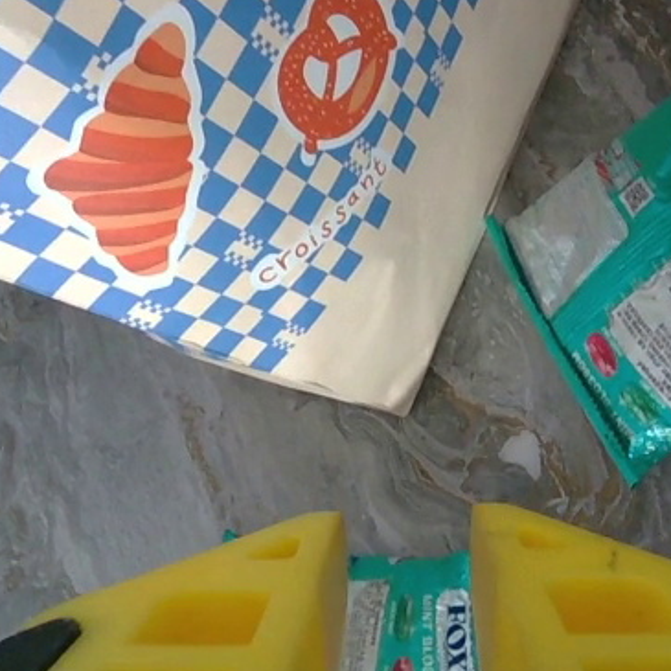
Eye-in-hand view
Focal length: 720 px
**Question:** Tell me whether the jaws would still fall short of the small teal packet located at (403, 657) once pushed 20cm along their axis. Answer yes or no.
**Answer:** No.

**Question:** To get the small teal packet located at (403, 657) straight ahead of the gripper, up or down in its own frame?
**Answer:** Down.

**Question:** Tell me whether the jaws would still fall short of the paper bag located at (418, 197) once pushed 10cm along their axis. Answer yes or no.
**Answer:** Yes.

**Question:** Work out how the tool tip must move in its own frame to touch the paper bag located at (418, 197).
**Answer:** Right by 0.6cm, down by 2.4cm and forward by 20.2cm.

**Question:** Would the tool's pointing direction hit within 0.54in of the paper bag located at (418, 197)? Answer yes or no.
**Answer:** No.

